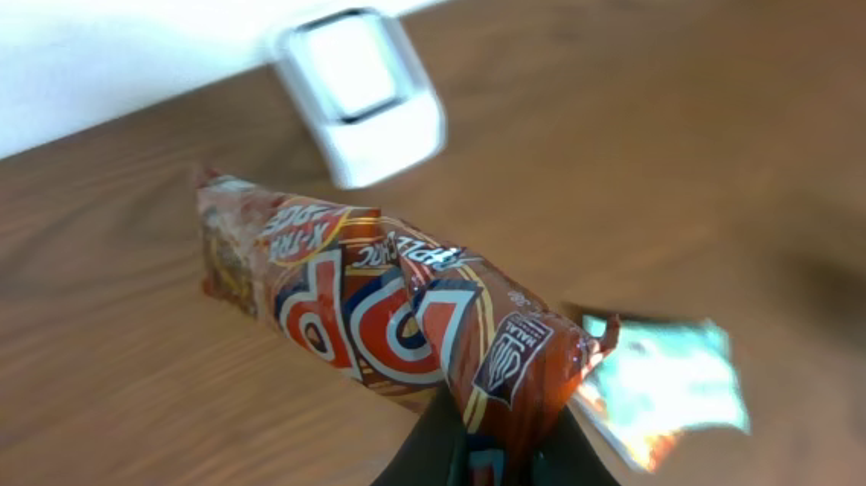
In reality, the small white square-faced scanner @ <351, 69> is 0.098 m wide.
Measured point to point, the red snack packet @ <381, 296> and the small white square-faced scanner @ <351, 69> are 0.326 m apart.
